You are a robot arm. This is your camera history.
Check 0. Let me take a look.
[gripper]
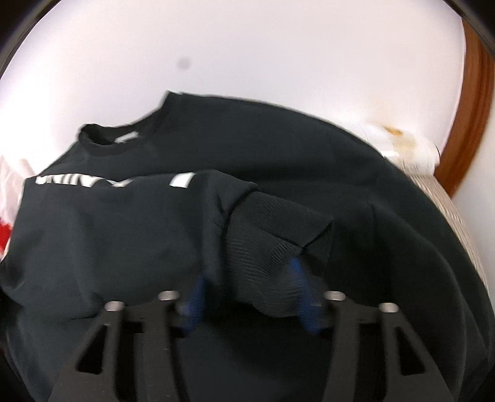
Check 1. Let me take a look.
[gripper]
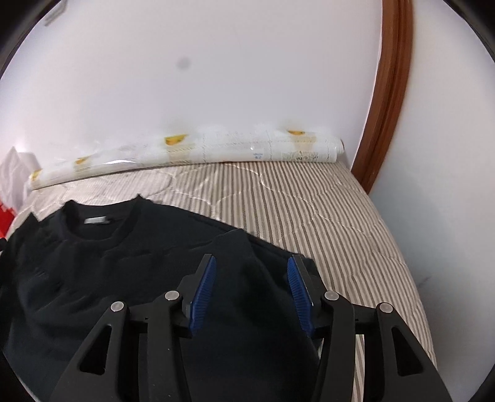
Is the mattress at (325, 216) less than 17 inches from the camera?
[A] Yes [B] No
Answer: [A]
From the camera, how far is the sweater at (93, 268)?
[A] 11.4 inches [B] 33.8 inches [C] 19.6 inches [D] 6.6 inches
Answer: [D]
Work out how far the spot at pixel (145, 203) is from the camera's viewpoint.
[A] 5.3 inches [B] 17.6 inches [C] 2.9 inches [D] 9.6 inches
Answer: [D]
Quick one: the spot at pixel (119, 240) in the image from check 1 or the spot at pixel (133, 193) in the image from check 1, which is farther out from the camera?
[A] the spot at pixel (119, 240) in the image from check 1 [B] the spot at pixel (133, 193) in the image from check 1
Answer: [B]
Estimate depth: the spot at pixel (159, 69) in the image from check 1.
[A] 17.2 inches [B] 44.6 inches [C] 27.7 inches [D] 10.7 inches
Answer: [D]
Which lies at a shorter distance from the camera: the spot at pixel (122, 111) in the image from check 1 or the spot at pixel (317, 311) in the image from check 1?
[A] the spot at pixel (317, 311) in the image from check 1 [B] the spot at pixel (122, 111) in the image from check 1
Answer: [A]
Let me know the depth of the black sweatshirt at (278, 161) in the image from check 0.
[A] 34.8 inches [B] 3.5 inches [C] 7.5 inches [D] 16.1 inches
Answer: [C]
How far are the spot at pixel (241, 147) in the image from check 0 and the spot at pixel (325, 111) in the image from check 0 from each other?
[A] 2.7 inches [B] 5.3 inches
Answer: [B]
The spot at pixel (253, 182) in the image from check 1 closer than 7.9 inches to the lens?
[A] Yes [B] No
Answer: [B]
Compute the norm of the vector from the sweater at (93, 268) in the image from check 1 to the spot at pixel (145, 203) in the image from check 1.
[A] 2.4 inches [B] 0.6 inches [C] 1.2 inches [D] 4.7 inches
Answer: [D]
